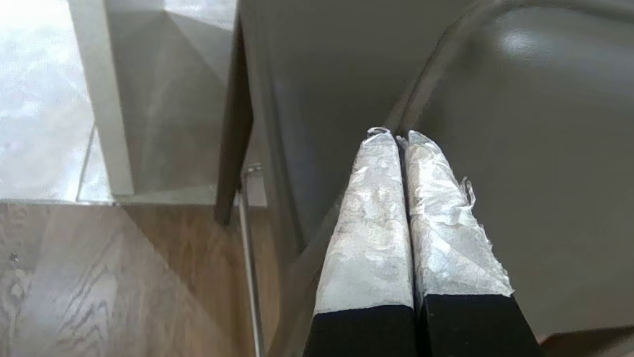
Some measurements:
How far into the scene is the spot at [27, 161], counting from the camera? 94.2cm
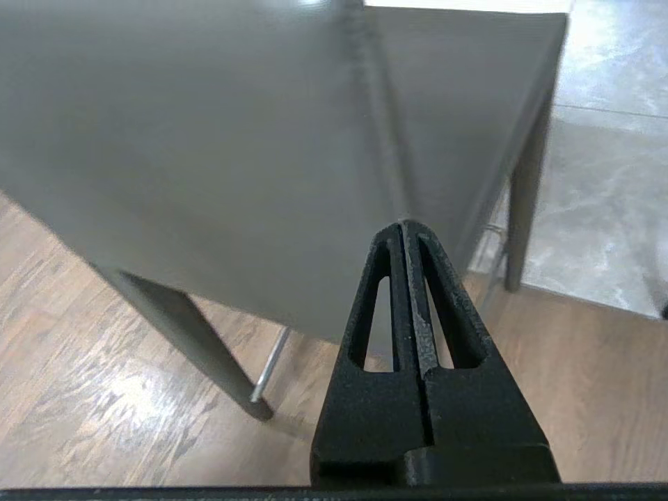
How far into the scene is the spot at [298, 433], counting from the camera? 84.8cm
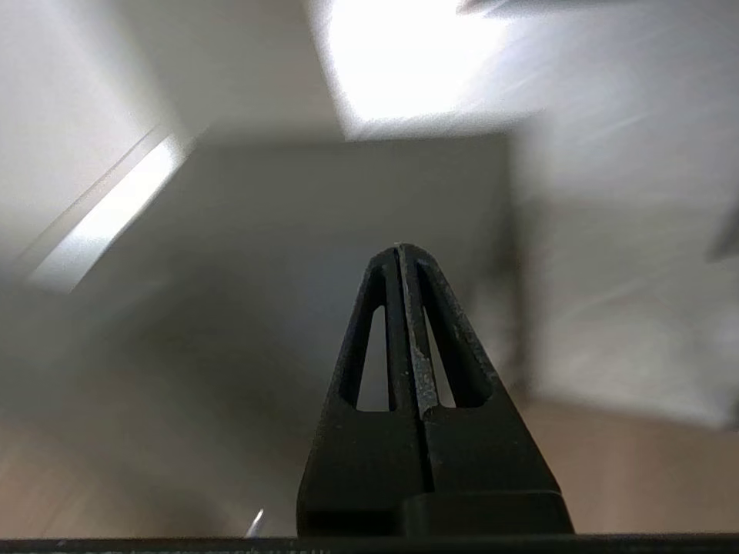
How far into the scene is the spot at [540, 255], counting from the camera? 117.0cm
